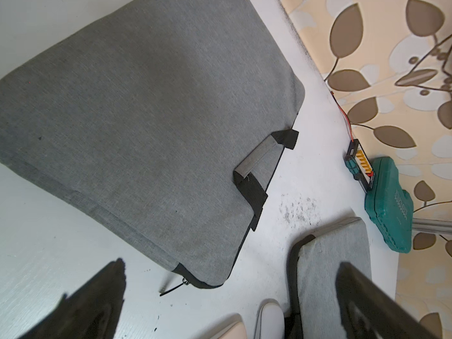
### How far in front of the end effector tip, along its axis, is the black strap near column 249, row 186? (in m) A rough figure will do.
0.19

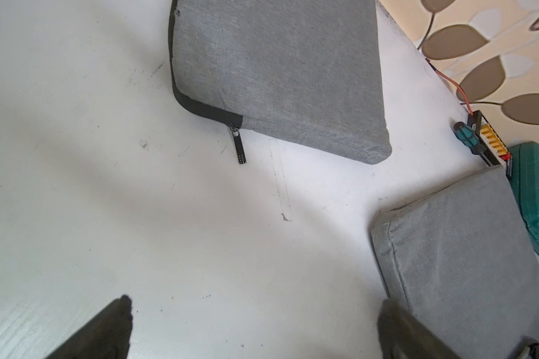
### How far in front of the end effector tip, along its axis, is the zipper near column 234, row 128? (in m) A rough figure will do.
0.18

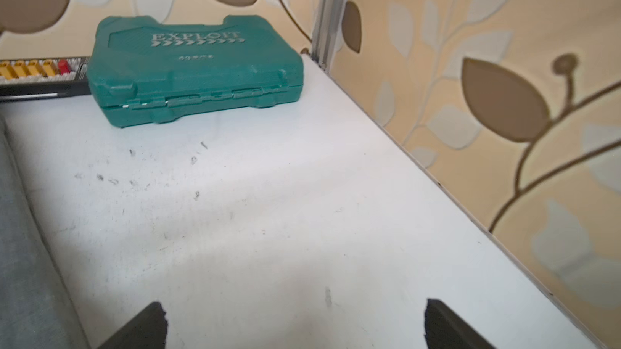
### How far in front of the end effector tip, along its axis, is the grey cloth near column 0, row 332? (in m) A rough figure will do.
0.03

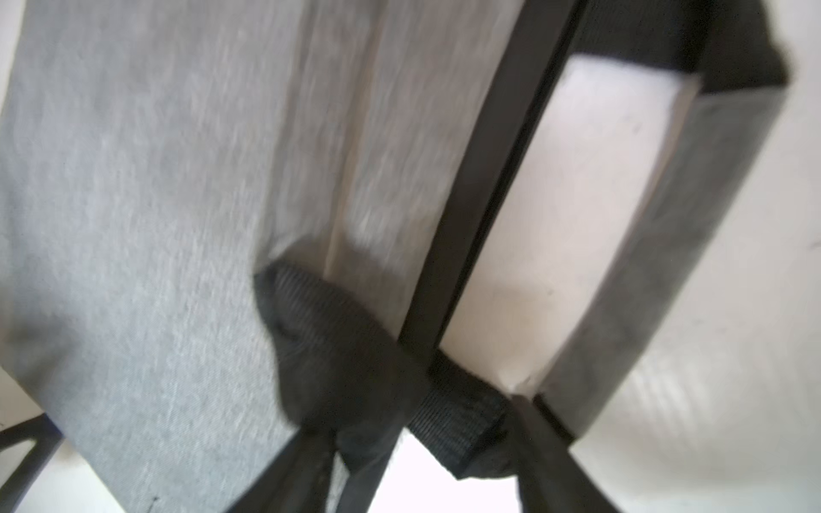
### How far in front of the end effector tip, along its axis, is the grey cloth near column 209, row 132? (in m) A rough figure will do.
0.04

